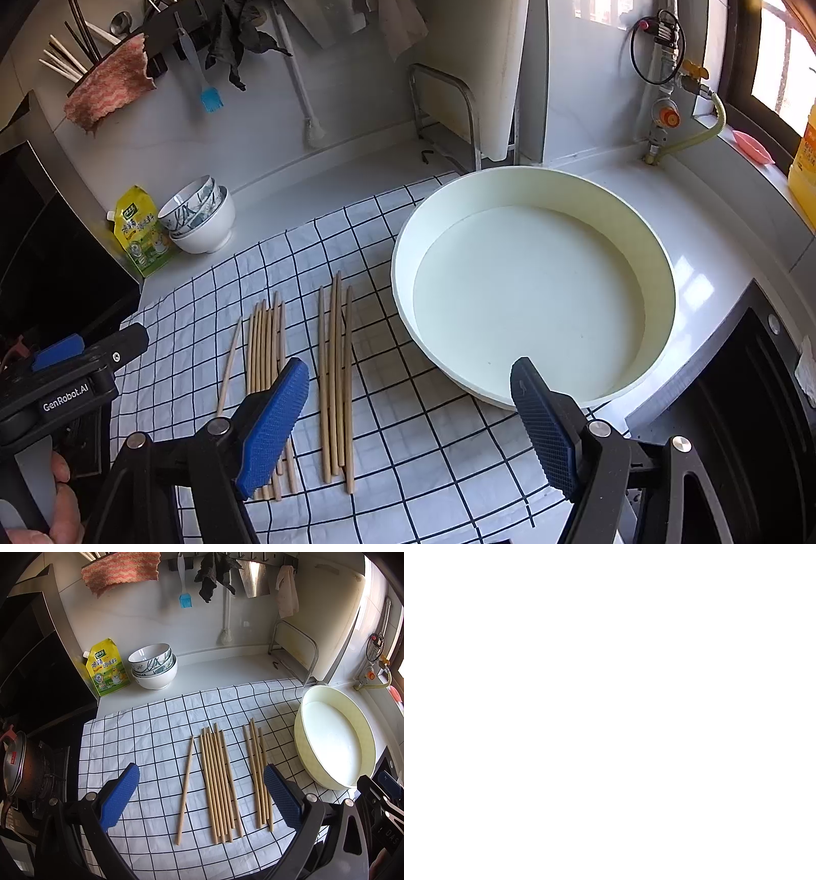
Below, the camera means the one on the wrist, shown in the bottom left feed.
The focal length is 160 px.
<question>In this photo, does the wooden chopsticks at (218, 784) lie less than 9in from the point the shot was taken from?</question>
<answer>No.</answer>
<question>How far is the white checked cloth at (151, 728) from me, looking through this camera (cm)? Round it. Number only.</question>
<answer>37</answer>
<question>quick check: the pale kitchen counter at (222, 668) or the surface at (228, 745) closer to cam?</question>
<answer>surface at (228, 745)</answer>
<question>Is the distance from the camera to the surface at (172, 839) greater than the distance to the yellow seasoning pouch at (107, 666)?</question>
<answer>No.</answer>
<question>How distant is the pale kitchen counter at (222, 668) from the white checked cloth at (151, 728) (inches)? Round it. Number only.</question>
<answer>12</answer>
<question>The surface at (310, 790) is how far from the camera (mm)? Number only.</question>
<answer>258</answer>
